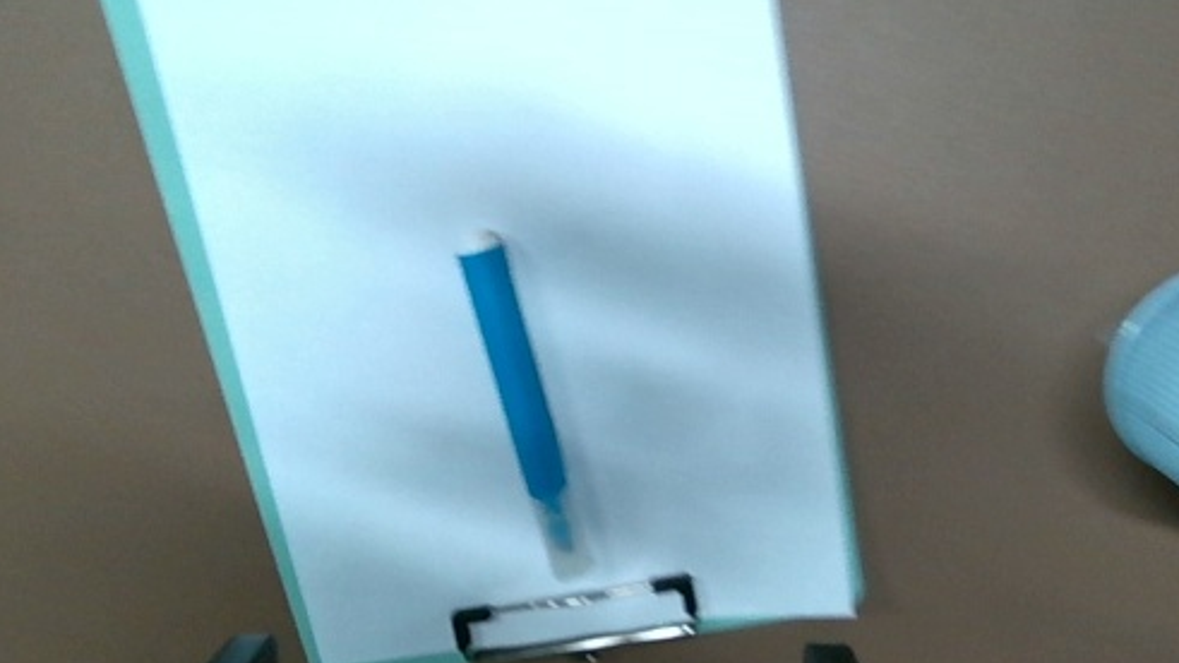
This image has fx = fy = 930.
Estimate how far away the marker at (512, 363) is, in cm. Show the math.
Real size ≈ 13.3 cm
Endpoints: (476, 236), (572, 573)
Size in pixels = √((572 − 476)² + (573 − 236)²) = 350 px
Depth = focal length × real size ÷ size in pixels = 930 × 13.3 ÷ 350 = 35.3 cm
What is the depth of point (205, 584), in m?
0.369
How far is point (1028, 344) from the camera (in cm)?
33.0
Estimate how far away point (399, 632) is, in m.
0.367
